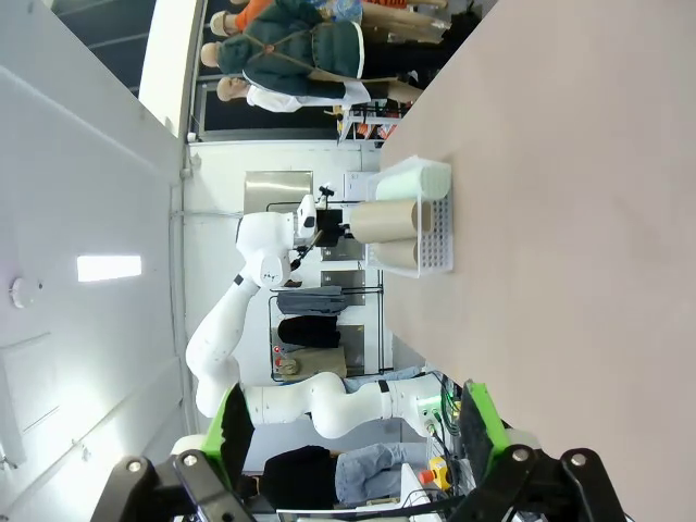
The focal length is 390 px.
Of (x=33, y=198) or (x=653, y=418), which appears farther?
(x=33, y=198)

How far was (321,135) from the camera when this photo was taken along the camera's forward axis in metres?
4.329

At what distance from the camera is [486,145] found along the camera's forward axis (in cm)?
54.1

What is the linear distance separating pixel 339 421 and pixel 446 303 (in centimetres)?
47.4

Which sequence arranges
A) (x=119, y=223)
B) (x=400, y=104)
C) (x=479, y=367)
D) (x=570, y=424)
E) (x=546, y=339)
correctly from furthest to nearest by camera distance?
(x=400, y=104)
(x=119, y=223)
(x=479, y=367)
(x=546, y=339)
(x=570, y=424)

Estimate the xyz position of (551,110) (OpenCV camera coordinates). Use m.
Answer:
(0.224, -0.185, 0.373)

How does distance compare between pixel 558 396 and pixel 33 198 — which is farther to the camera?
pixel 33 198

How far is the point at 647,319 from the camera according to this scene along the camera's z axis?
0.261 metres

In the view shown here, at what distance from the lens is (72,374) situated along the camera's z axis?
198.3 centimetres

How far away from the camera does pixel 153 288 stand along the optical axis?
136.35 inches

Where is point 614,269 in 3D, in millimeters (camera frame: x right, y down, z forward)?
(240, -7, 303)

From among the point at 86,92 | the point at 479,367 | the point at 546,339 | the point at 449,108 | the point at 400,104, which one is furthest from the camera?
the point at 400,104

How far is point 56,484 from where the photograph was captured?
154.1cm

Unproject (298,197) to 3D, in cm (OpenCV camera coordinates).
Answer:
(-58.4, -88.9, 433.6)

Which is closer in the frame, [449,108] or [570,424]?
[570,424]

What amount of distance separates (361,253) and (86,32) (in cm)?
417.8

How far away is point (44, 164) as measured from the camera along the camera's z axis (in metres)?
1.694

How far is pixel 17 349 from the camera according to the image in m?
1.482

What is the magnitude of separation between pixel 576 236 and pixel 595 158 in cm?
8.3

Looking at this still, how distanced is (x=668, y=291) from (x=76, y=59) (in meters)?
2.851

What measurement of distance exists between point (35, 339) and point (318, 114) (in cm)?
371.2

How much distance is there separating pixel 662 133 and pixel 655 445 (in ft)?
0.836

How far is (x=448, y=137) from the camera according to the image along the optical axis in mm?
679
